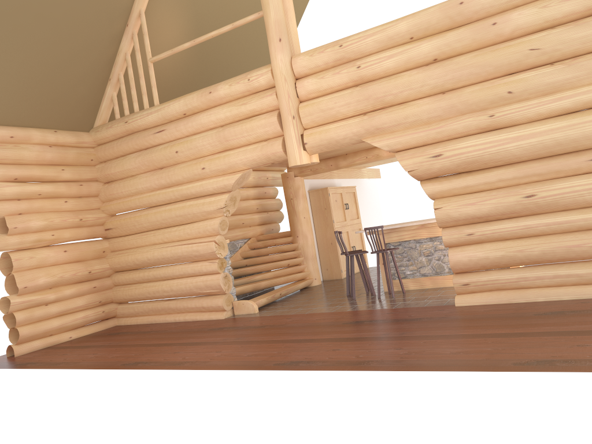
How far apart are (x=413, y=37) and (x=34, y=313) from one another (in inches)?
335

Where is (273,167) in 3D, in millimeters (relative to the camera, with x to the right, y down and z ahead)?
(-646, -1530, 14507)

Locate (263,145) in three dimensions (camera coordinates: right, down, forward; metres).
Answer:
(-0.58, -1.37, 9.25)

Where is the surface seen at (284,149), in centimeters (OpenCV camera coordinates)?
(-20, -129, 909)

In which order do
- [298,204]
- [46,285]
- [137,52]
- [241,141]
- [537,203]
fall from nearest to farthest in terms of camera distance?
[537,203]
[241,141]
[46,285]
[137,52]
[298,204]

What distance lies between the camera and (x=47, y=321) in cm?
1016

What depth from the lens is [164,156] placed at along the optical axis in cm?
1045

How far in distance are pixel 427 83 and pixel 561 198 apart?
8.25 ft

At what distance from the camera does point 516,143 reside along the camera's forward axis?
23.2 ft

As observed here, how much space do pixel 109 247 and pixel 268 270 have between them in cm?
371

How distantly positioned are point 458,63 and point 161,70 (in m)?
7.50

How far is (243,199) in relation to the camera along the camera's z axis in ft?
43.3

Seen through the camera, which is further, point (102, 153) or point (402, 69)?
point (102, 153)

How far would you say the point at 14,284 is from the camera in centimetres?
1005

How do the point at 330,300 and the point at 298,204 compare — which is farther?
the point at 298,204

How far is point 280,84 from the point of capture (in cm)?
885

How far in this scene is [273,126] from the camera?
912 cm

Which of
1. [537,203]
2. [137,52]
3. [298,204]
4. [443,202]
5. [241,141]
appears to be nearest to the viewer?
[537,203]

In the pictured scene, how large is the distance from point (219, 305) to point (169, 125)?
378 cm

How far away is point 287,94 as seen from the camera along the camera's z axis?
8832 millimetres

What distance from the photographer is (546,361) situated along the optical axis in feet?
15.2

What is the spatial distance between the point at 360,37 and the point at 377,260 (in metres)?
3.90
